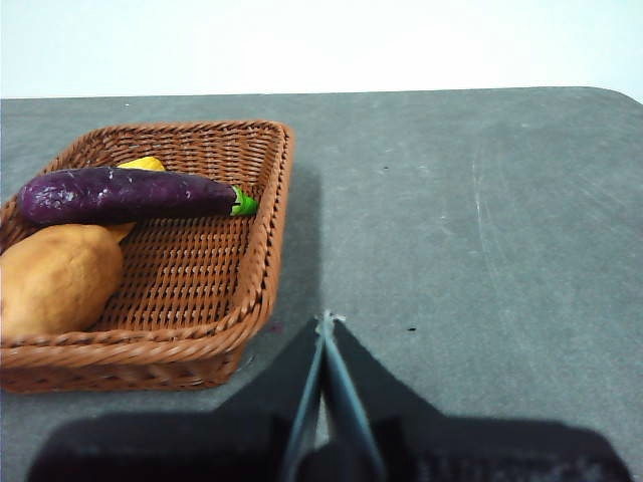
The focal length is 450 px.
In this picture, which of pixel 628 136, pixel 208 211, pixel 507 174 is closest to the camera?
pixel 208 211

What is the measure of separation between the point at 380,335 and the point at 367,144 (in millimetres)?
308

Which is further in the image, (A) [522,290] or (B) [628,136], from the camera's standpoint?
(B) [628,136]

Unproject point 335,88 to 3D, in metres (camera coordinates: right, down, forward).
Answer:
(0.009, -0.234, 0.702)

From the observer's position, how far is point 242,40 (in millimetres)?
663

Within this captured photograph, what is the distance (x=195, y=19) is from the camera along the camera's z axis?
0.648 m

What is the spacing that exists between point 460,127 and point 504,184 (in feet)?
0.522

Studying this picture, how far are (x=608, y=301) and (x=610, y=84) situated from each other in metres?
0.534

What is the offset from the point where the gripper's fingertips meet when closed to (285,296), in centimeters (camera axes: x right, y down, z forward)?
(-3.1, 1.4, 18.4)

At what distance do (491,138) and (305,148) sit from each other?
22.3 centimetres

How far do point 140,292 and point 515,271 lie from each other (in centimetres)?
26.7

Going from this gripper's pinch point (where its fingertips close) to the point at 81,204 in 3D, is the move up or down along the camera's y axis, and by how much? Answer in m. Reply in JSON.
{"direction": "up", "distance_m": 0.048}

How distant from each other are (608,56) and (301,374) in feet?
2.526

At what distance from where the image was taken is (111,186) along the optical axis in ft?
0.964

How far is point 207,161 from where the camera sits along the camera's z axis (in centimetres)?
43.3

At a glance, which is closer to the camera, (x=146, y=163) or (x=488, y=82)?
(x=146, y=163)

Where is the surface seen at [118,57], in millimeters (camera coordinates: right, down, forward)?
(-315, -272, 679)

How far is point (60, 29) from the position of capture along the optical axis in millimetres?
655

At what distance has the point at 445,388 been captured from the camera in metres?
0.253

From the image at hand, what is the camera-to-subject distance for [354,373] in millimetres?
94

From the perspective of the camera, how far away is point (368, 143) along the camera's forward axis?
54.1cm

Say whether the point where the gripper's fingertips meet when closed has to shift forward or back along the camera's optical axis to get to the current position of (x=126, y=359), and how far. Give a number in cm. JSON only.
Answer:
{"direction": "forward", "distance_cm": 6.7}

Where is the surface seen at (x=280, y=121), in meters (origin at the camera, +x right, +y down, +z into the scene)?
(-0.066, -0.161, 0.613)

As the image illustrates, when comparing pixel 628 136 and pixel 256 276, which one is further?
pixel 628 136

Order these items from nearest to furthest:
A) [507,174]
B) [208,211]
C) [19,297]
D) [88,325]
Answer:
[19,297]
[88,325]
[208,211]
[507,174]

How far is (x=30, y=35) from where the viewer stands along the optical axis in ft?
2.163

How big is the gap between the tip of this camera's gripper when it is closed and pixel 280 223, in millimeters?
164
